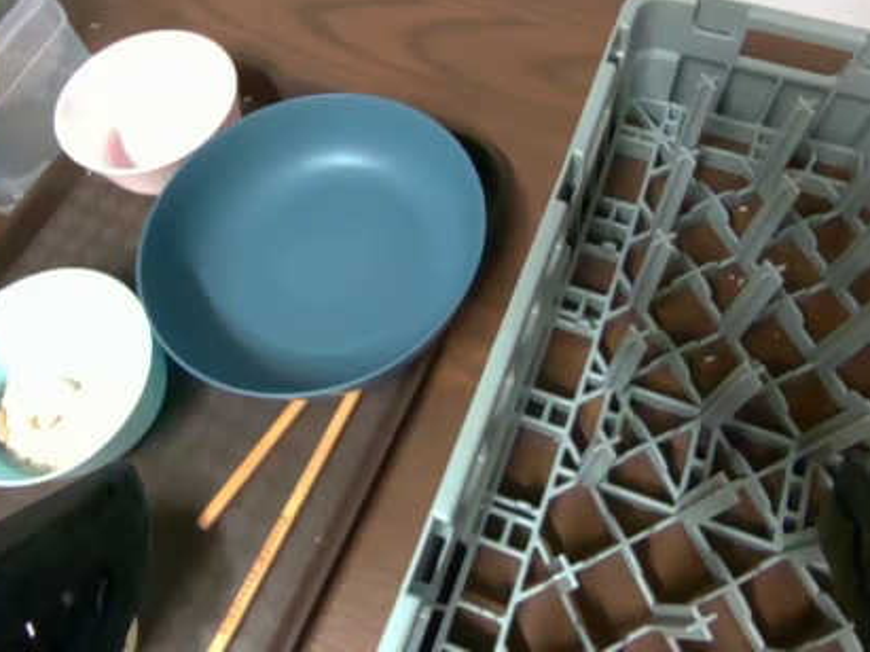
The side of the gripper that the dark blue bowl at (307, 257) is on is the left.
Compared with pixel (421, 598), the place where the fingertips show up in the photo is higher.
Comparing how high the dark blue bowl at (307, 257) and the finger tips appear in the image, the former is higher.
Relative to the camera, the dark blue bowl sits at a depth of 43.7 cm.
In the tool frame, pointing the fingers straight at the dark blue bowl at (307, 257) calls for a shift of 10.8 cm left and 10.4 cm down.
